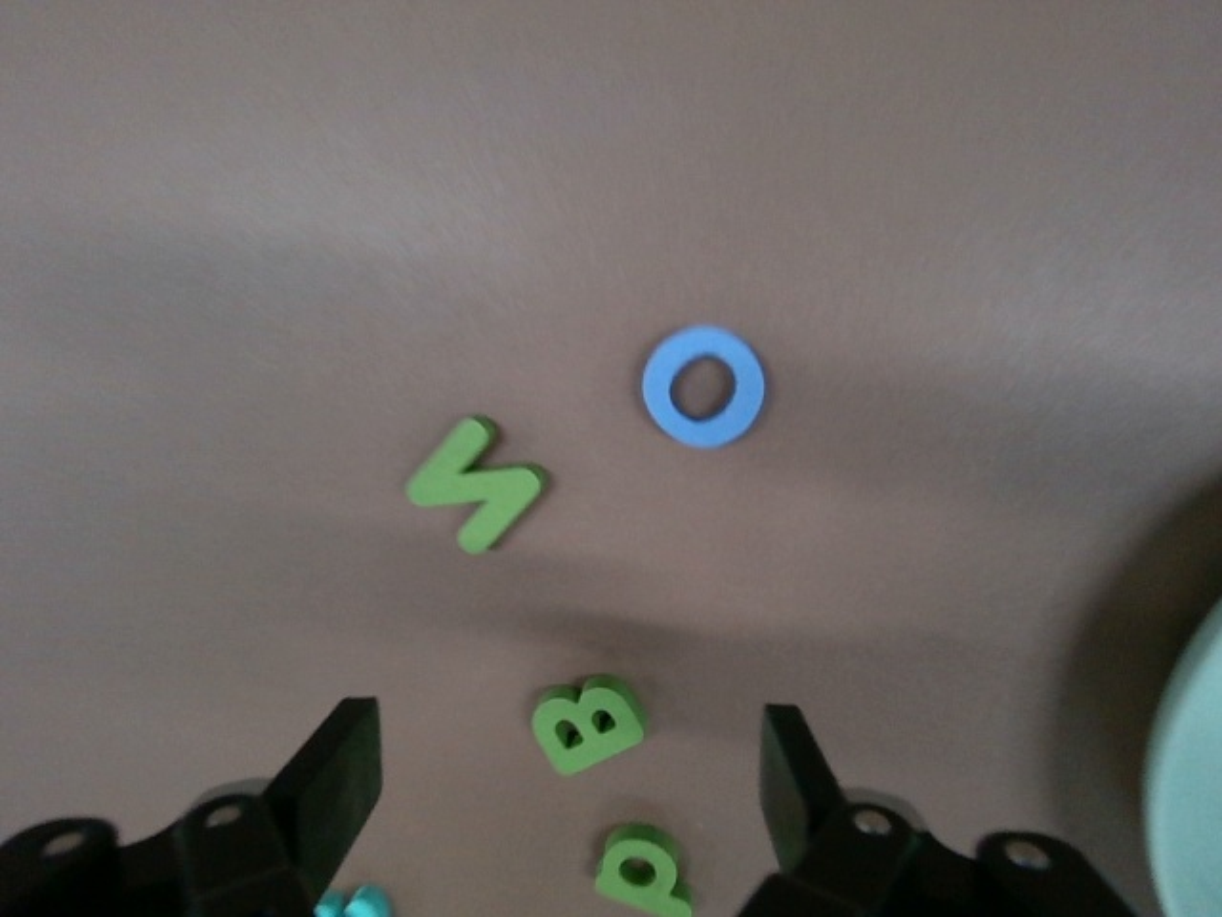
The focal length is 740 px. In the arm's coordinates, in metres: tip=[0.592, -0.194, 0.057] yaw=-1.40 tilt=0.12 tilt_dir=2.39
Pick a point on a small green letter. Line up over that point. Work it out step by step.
Small green letter: at (583, 726)
Where the gripper would land: (604, 636)
Error right in the picture ≈ -0.006 m
Error up in the picture ≈ -0.026 m
Picture right, in the arm's axes = (cos(yaw), sin(yaw)) = (cos(-1.40), sin(-1.40)) = (0.170, -0.985)
Picture up, in the arm's axes = (-sin(yaw), cos(yaw)) = (0.985, 0.170)
Move = error right × picture right + error up × picture up = -0.006 × (0.170, -0.985) + (-0.026) × (0.985, 0.170) = (-0.027, 0.001) m
New position = tip + move = (0.592, -0.194) + (-0.027, 0.001) = (0.565, -0.193) m
Distance to move = √((-0.027)² + 0.001²) = 0.027 m
Lined up before the move (within 0.02 m)? 0.027 ≥ 0.02, so no
